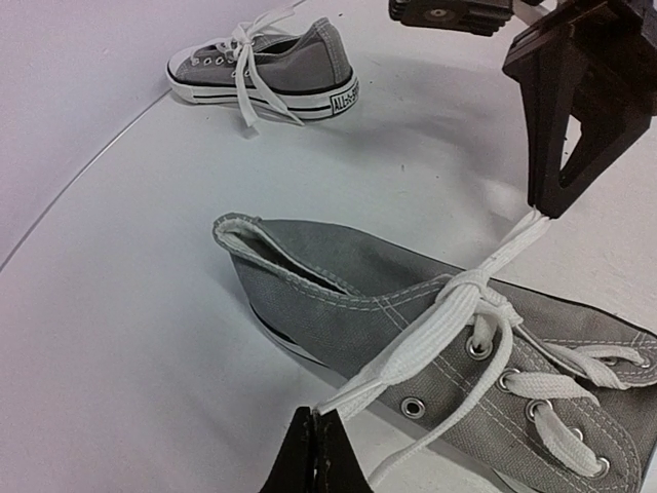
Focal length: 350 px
Comparing the spot at pixel (240, 79) and the spot at pixel (382, 313), the more distant object is the spot at pixel (240, 79).
Seen from the camera, the spot at pixel (493, 115) lies at a depth of 23.3 cm.
Comparing the spot at pixel (493, 344) and the spot at pixel (198, 388), the more distant object is the spot at pixel (198, 388).
